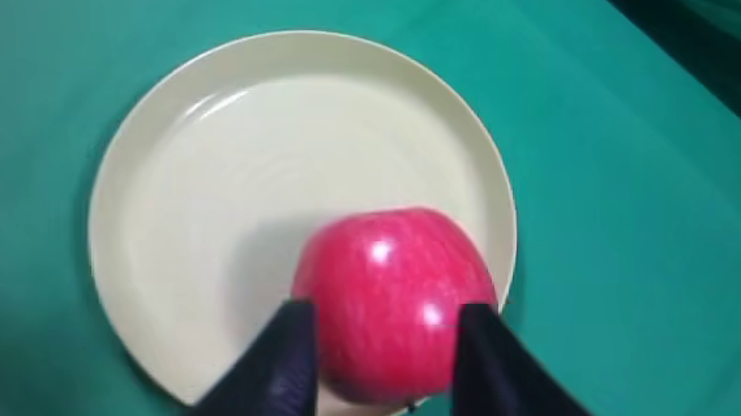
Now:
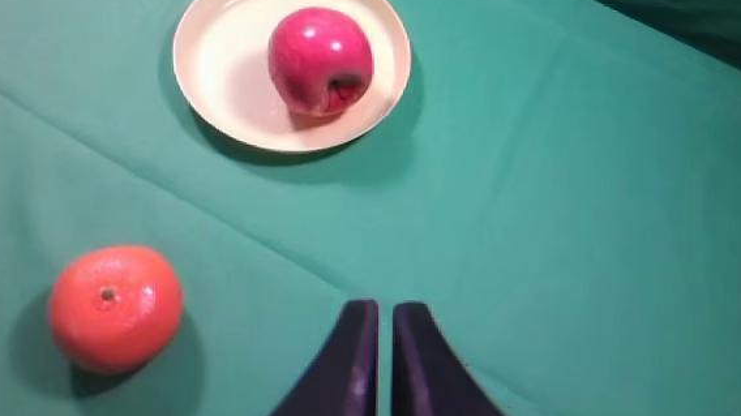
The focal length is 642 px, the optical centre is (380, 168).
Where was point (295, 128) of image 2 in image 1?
hidden
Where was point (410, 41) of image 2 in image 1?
[520, 220]
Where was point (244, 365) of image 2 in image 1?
out of view
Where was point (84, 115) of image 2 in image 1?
out of view
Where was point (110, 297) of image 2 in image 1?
out of view
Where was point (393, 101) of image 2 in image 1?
hidden
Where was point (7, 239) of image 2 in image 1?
out of view
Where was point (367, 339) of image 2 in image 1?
on the gripper
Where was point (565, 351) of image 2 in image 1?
out of view
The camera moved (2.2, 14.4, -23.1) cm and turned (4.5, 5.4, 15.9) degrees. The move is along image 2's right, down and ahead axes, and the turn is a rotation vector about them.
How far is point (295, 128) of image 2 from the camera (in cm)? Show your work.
In image 1: hidden, so can't triangulate
Depth by eye ~ 49.2 cm
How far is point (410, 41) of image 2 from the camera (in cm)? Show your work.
In image 1: (520, 220)
Lens distortion: small
With the camera's turn undone = (520, 220) rotated by (-4.5, -5.4, -15.9) degrees = (475, 237)
Parallax in y = 237 - 41 = 196 px
Pixels from centre = 237 - 168 = 69 px
Depth = (focal length * move down - pixels from centre * move ahead) / parallax = (642 * 14.4 - 69 * (-23.1)) / 196 = (9244.8 - (-1593.9)) / 196 = 10838.7 / 196 = 55.3 cm
